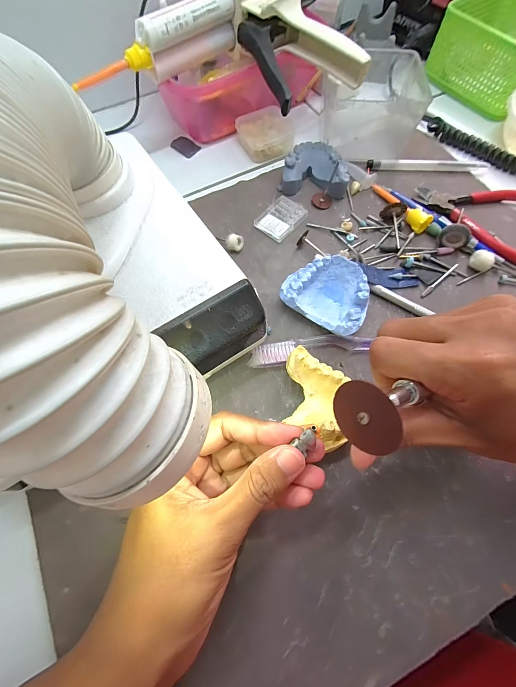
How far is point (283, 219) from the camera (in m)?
0.29
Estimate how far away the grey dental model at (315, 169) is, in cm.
30.7
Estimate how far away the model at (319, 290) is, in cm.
24.8
